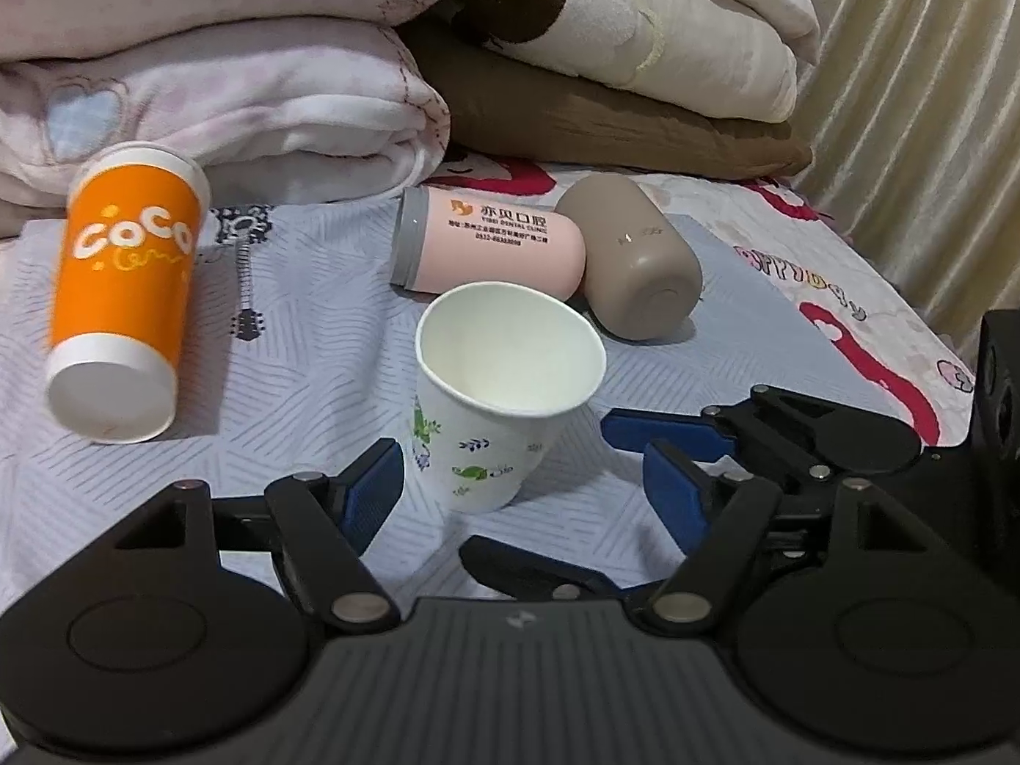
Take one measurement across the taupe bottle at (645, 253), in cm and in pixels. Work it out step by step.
True size ~ 6.6 cm
Edges: (584, 274), (685, 241)
Size in pixels = sqrt((685 - 584)**2 + (274 - 241)**2) = 106 px
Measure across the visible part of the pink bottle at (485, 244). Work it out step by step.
True size ~ 11.2 cm
Edges: (393, 237), (584, 252)
Size in pixels = sqrt((584 - 393)**2 + (252 - 237)**2) = 192 px
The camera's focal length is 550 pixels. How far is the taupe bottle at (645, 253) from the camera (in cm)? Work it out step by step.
Depth = focal length * true size / size in pixels = 550 * 6.6 / 106 = 34.2 cm
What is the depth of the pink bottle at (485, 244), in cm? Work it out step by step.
Depth = focal length * true size / size in pixels = 550 * 11.2 / 192 = 32.1 cm
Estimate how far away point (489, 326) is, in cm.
21.7
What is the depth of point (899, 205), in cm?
91.1
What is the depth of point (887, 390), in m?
0.471
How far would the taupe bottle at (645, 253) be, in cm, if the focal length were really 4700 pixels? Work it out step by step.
Depth = focal length * true size / size in pixels = 4700 * 6.6 / 106 = 292.6 cm
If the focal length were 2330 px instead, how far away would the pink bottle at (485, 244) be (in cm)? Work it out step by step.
Depth = focal length * true size / size in pixels = 2330 * 11.2 / 192 = 135.9 cm
